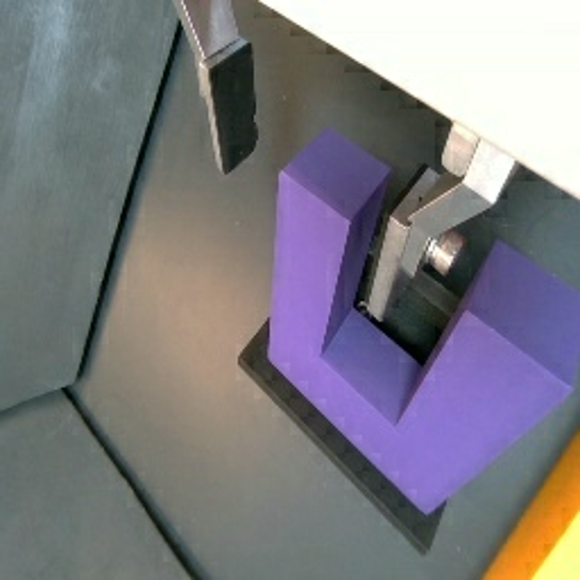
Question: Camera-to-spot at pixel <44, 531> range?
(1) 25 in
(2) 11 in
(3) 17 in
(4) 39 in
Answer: (2) 11 in

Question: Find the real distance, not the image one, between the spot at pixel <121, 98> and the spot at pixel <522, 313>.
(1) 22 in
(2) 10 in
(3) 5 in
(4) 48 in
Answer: (2) 10 in

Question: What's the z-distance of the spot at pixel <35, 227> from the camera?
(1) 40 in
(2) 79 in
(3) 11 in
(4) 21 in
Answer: (3) 11 in

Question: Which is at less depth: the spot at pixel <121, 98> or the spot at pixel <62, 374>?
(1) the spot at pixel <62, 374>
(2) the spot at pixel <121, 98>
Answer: (2) the spot at pixel <121, 98>

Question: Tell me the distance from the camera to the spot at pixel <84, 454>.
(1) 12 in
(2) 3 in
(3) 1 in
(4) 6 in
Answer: (1) 12 in

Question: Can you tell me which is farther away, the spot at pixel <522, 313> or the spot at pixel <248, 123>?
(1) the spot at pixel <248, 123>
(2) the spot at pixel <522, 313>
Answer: (1) the spot at pixel <248, 123>

